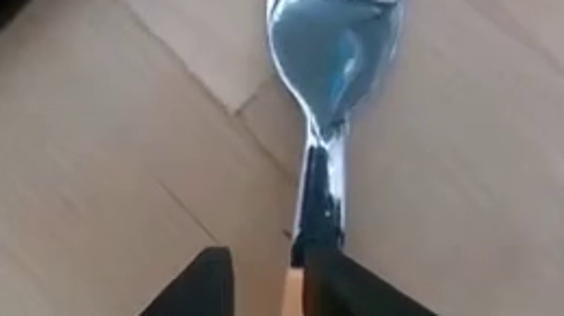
What's the z-distance of point (539,139) from the camera? Tell me briefly. I'd say 130 mm.
In this picture, how far from the camera is point (14,20)? Tell me briefly. 122 mm from the camera.
The fork near (339,1) closer than 250 mm to the lens? yes
200 mm: is point (189,150) farther than that from the camera? no
how far away is point (194,204) from the camera in this shot
Tell me briefly. Maybe 126 mm.
